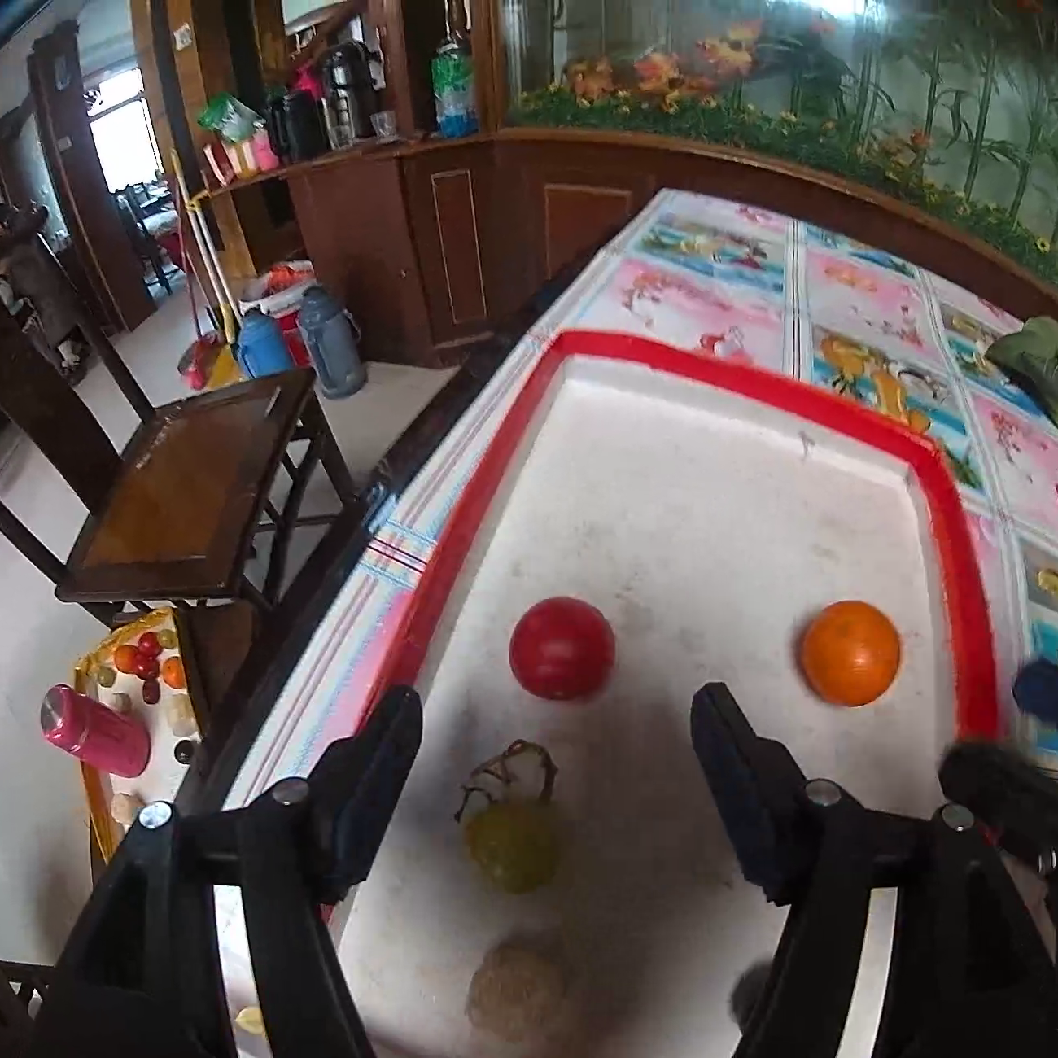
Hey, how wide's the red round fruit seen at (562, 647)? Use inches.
1.2 inches
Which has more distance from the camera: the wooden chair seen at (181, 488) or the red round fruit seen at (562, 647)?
the wooden chair
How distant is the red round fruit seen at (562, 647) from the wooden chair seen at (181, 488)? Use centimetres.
70.9 centimetres
